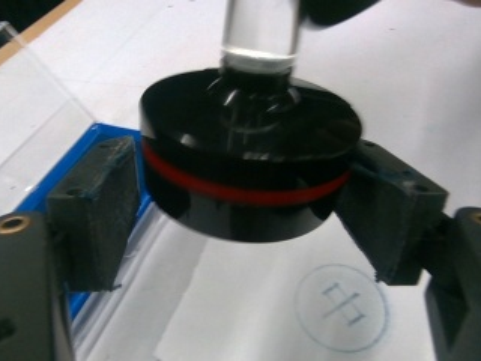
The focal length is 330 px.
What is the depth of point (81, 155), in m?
0.230
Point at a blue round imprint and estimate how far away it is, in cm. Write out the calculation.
Location: (338, 301)
Edges: (295, 308), (387, 308)
Size in pixels = 387 - 295 = 92 px
Physical size: about 3.9 cm
Distance = focal length * physical size / size in pixels = 330 * 3.9 / 92 = 14.0 cm
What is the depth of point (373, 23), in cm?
28.7
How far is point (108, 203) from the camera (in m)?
0.080
